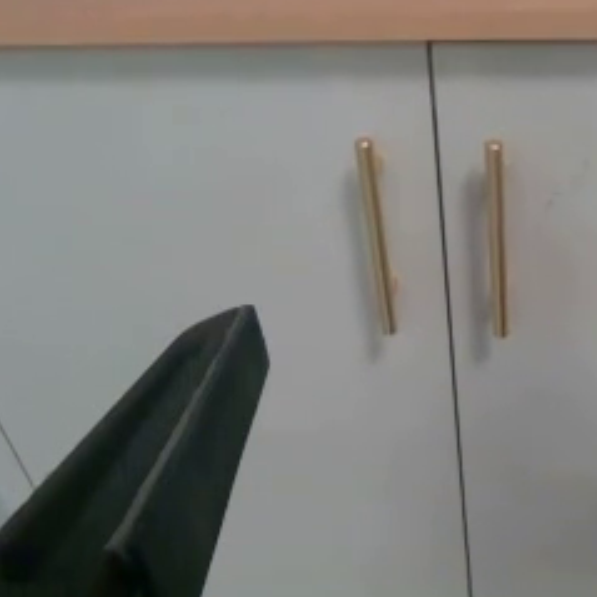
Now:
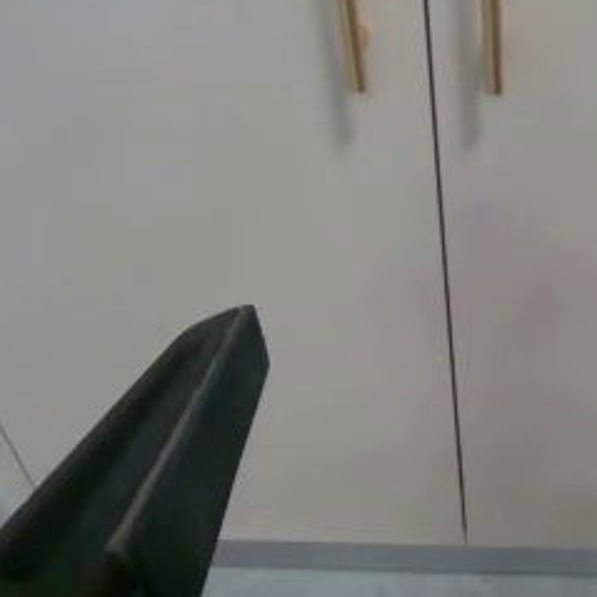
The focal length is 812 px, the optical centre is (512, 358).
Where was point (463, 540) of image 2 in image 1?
out of view
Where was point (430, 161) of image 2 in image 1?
[447, 370]
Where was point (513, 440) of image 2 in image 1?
[515, 570]
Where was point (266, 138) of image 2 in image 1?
[309, 353]
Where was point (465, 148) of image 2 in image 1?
[476, 362]
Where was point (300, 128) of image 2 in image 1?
[339, 347]
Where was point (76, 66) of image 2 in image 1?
[153, 301]
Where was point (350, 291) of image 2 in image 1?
[378, 461]
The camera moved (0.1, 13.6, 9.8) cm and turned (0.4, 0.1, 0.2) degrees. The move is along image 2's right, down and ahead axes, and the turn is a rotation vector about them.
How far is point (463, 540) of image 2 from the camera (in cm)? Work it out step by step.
Same point in image 1: out of view, so can't triangulate
Depth by eye: about 72.2 cm
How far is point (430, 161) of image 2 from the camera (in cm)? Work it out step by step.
Same point in image 1: (447, 370)
Lens distortion: small
Without the rotation = (447, 370) rotated by (-0.4, -0.1, -0.2) degrees = (446, 376)
Parallax in y = 376 - 161 = 215 px
Pixels from centre = 376 - 358 = 18 px
Depth = (focal length * move down - pixels from centre * move ahead) / parallax = (812 * 13.6 - 18 * 9.8) / 215 = (11043.2 - 176.4) / 215 = 10866.8 / 215 = 50.5 cm
